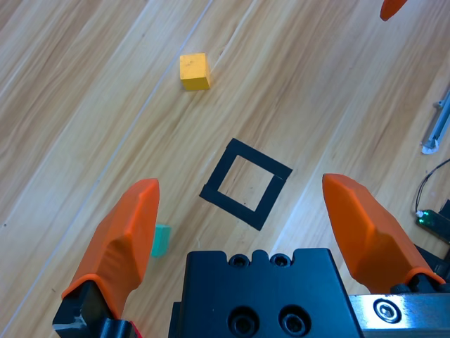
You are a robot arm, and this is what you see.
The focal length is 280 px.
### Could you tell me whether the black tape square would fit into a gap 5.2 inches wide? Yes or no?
Yes.

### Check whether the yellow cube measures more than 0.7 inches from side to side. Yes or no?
Yes.

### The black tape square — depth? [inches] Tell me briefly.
16.5 inches from the camera.

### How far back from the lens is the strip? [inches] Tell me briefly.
15.3 inches from the camera.

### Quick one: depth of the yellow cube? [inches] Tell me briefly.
16.1 inches or so.

